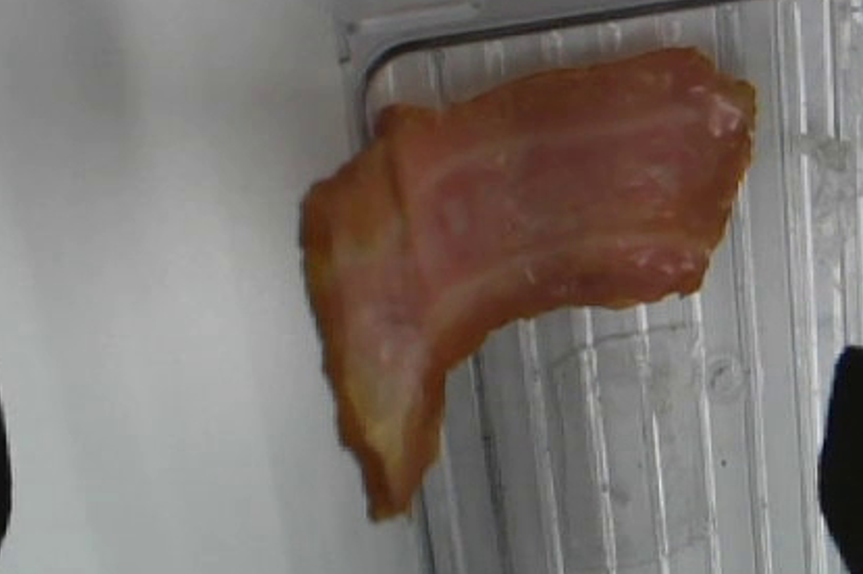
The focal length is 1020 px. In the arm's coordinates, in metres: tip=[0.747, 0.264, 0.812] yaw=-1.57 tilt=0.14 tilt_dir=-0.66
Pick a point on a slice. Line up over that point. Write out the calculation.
Slice: pixel (558, 190)
Going straight down, the gripper lands at: (410, 416)
Offset right in the picture ≈ 0.035 m
Offset up in the picture ≈ 0.006 m
Picture right, in the arm's axes = (cos(yaw), sin(yaw)) = (cos(-1.57), sin(-1.57)) = (0.001, -1.000)
Picture up, in the arm's axes = (-sin(yaw), cos(yaw)) = (1.000, 0.001)
Move = offset right * picture right + offset up * picture up = 0.035 * (0.001, -1.000) + 0.006 * (1.000, 0.001) = (0.006, -0.035) m
Goal = tip + move = (0.747, 0.264) + (0.006, -0.035) = (0.753, 0.229) m
Distance to move = sqrt(0.006^2 + (-0.035)^2) = 0.036 m
Already lined up (within 0.02 m)? 0.036 >= 0.02, so no
